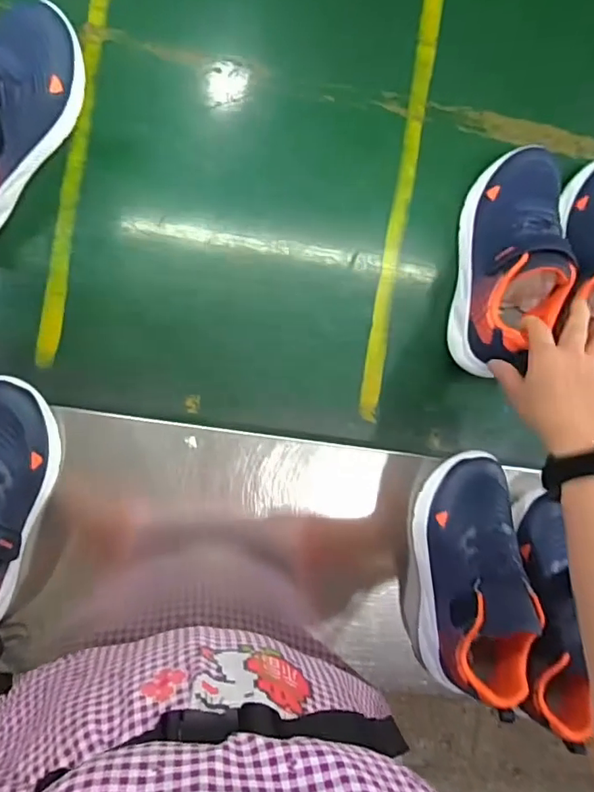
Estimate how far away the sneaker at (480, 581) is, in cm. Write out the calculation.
Edge pixels: (444, 460), (511, 712)
Real size across the line of sight ~ 26.5 cm
Apparent size = sqrt((511 - 444)**2 + (712 - 460)**2) = 261 px
Focal length ~ 530 px
Distance from the camera = focal length * real size / apparent size = 530 * 26.5 / 261 = 53.8 cm
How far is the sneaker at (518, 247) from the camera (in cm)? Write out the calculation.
Edge pixels: (517, 147), (492, 376)
Real size across the line of sight ~ 24.7 cm
Apparent size = sqrt((517 - 492)**2 + (376 - 147)**2) = 230 px
Distance from the camera = focal length * real size / apparent size = 530 * 24.7 / 230 = 56.9 cm
